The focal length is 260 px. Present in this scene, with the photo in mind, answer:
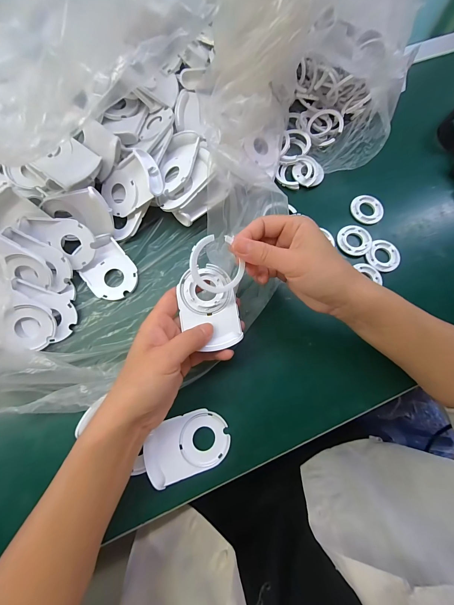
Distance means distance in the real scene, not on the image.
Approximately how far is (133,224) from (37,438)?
25.9cm

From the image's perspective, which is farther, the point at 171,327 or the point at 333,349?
the point at 333,349

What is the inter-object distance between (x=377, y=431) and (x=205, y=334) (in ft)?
3.349

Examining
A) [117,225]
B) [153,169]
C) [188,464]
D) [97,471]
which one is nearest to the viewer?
[97,471]

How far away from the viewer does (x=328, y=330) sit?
1.030ft

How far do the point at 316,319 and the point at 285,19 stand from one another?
303 millimetres

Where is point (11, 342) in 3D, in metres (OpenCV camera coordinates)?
(-0.227, 0.042, 0.277)

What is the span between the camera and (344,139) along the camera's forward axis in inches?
14.79

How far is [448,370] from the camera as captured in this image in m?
0.239

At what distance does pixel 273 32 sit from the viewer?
0.833ft

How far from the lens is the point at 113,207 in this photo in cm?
33.1

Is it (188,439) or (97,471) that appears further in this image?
(188,439)

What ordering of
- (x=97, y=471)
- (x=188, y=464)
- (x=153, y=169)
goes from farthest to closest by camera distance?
(x=153, y=169)
(x=188, y=464)
(x=97, y=471)

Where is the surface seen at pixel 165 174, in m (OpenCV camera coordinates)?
(-0.075, -0.158, 0.322)

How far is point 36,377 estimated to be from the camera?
0.256 metres

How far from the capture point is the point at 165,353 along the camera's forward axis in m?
0.212

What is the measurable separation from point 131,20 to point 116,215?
0.703 ft

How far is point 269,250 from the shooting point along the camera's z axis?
8.80 inches

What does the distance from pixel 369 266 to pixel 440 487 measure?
0.234 meters

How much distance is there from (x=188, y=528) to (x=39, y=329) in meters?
0.290

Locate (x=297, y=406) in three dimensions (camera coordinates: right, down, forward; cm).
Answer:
(7.9, 11.7, 29.7)

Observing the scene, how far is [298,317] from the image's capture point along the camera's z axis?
315mm
